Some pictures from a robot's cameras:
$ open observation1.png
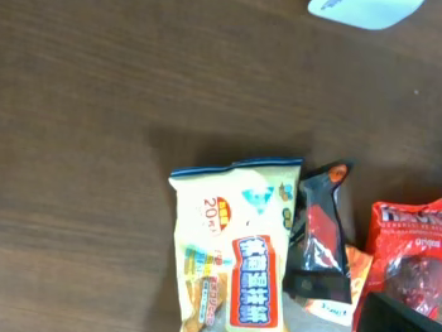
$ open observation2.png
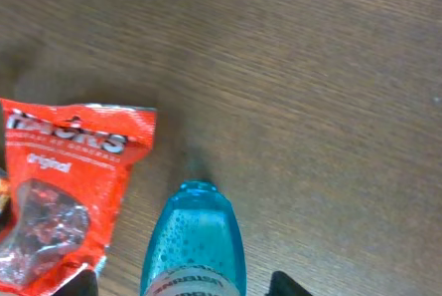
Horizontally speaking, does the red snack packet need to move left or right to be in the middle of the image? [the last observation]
Right.
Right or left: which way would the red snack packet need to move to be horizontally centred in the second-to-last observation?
Left.
